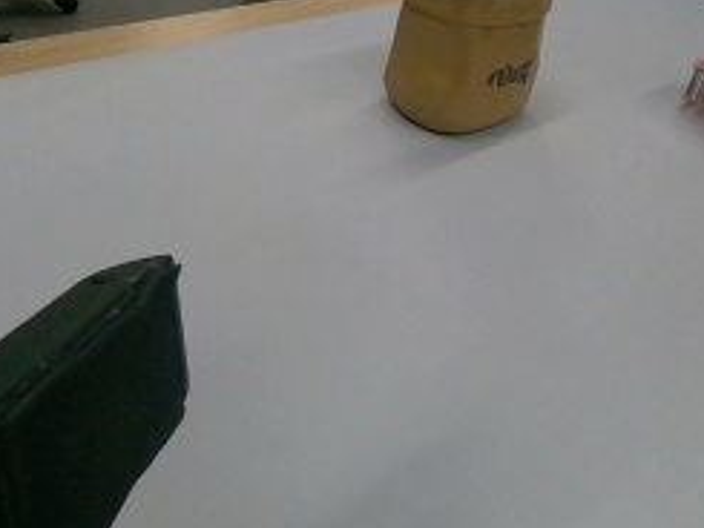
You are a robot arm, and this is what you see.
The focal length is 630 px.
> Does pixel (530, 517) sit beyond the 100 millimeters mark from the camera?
yep
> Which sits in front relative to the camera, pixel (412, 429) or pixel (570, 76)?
pixel (412, 429)
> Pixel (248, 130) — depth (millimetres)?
Looks like 322 millimeters.
